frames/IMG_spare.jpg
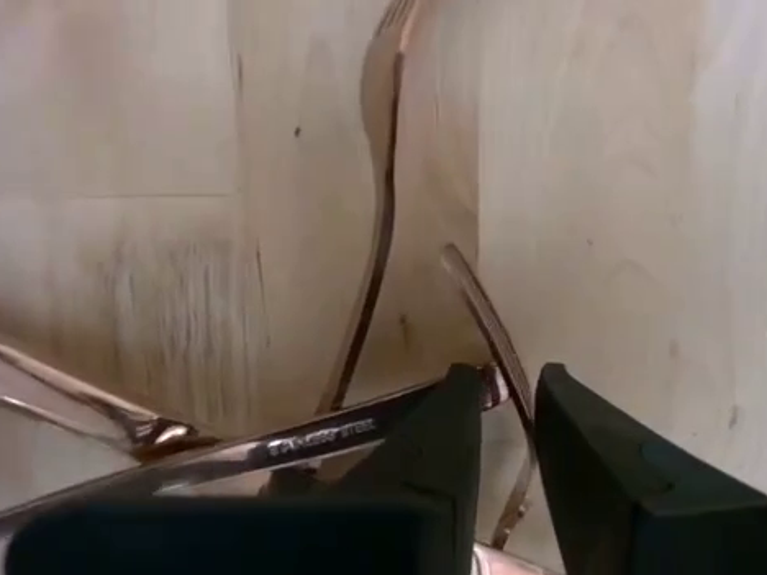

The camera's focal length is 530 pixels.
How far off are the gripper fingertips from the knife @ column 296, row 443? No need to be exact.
4 centimeters

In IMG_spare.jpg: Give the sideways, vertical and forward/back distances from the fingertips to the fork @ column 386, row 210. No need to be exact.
Left by 2 centimeters, then up by 3 centimeters, then forward by 1 centimeter

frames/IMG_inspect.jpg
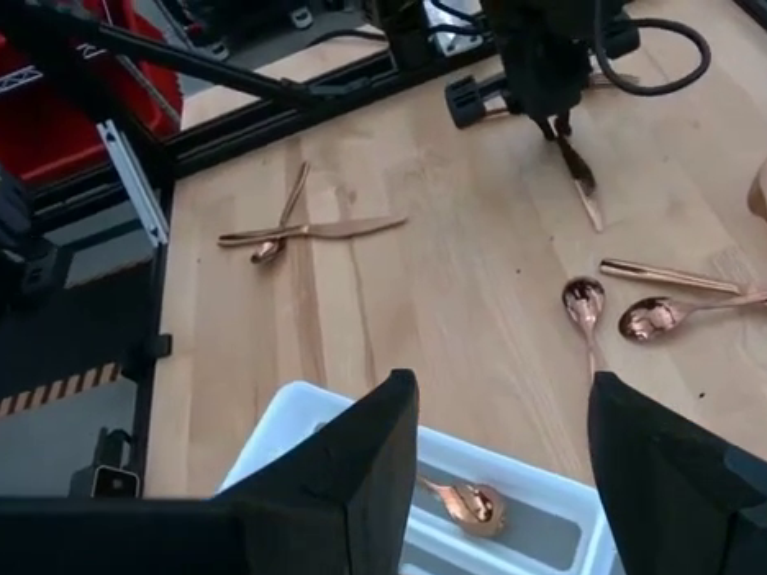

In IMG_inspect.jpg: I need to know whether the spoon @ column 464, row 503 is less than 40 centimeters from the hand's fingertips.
Yes

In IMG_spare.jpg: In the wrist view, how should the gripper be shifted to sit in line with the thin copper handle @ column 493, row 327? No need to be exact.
Left by 0 centimeters, then up by 1 centimeter

